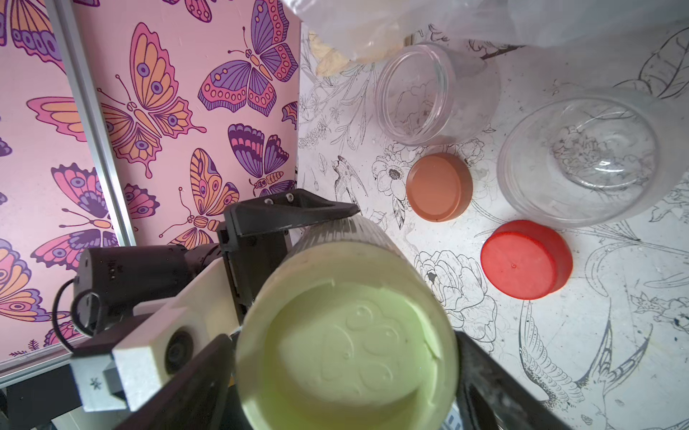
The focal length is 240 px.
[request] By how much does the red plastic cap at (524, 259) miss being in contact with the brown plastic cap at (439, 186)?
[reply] 4.5 centimetres
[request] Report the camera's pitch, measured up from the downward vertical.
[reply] 55°
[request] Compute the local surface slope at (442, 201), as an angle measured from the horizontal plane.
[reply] 1°
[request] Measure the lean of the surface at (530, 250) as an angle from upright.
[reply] 87°
